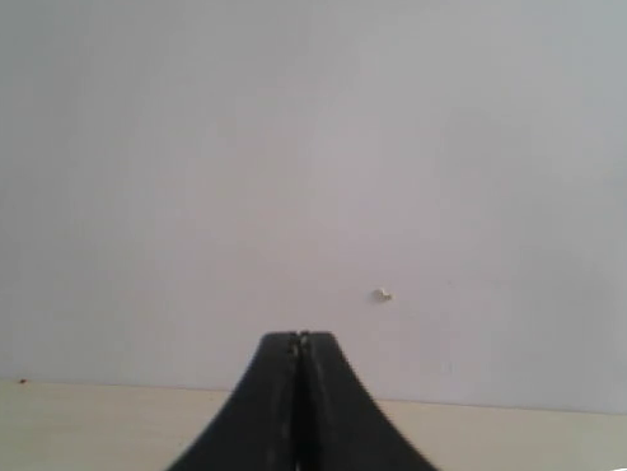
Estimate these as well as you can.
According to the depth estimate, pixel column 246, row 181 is 66.7 centimeters from the camera.
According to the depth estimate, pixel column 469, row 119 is 65.4 centimeters from the camera.
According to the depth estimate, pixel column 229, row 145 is 65.4 centimeters from the camera.
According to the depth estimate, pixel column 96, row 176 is 66.0 centimeters from the camera.
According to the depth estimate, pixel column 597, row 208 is 69.0 centimeters from the camera.
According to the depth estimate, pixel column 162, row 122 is 64.4 centimeters from the camera.
